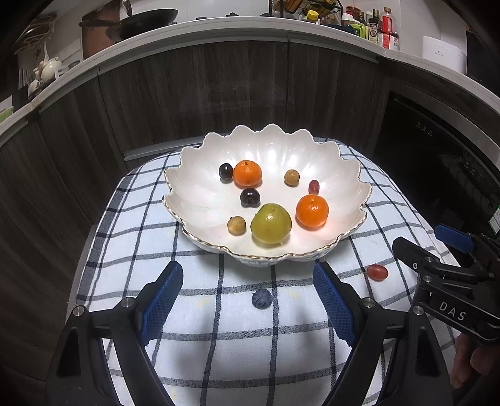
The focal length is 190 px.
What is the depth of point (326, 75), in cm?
46.6
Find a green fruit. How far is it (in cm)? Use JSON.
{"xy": [270, 223], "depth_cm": 20.9}
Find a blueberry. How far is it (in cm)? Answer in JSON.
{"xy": [262, 298], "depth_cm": 18.0}
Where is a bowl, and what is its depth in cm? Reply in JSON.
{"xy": [199, 175], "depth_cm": 30.4}
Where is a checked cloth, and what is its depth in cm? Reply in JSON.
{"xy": [194, 315], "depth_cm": 18.0}
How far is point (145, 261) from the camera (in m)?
0.224
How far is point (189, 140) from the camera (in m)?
0.589
